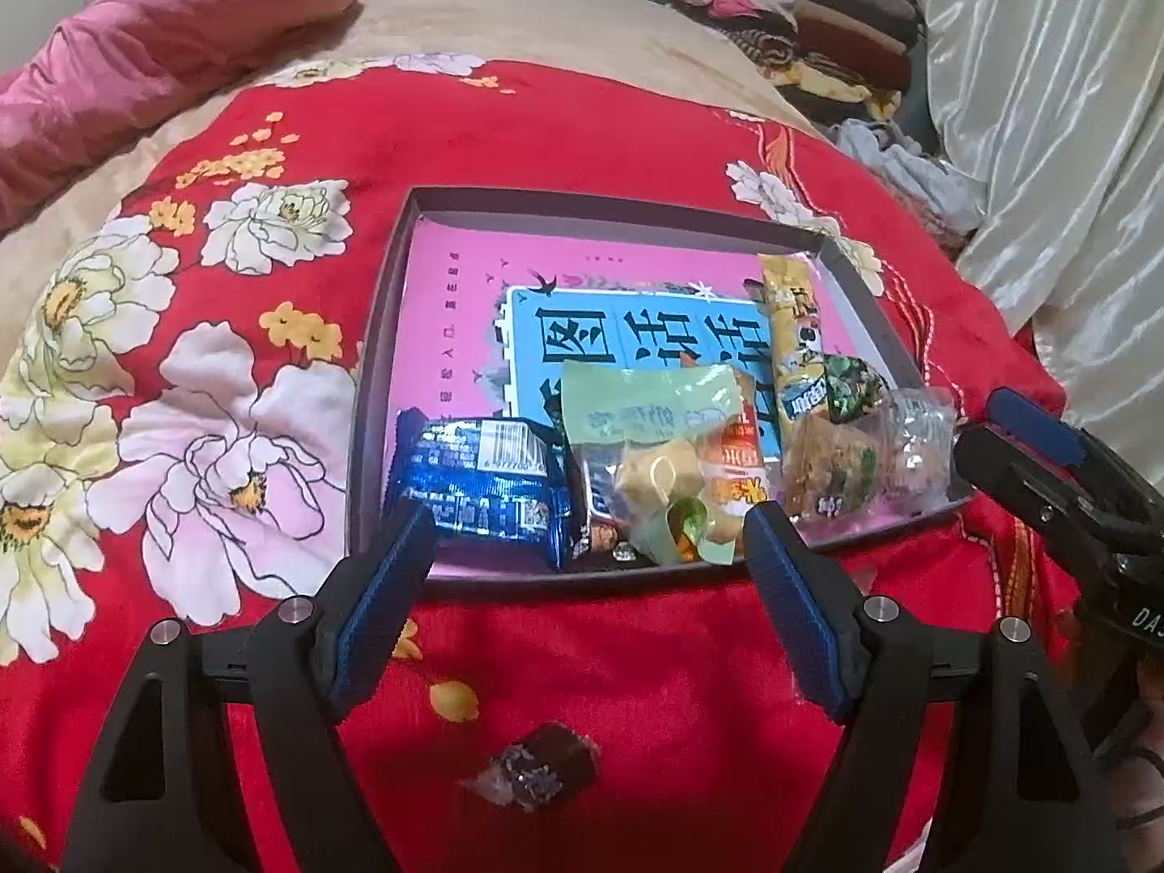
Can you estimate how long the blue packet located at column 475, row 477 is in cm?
Looks like 7.0 cm.
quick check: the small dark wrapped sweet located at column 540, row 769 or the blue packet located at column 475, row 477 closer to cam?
That would be the small dark wrapped sweet.
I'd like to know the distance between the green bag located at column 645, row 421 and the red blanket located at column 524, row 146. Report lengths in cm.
My estimate is 29.8 cm.
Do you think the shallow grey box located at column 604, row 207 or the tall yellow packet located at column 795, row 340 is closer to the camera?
It looks like the tall yellow packet is nearer.
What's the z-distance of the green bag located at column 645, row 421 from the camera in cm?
I'd estimate 19.8 cm.
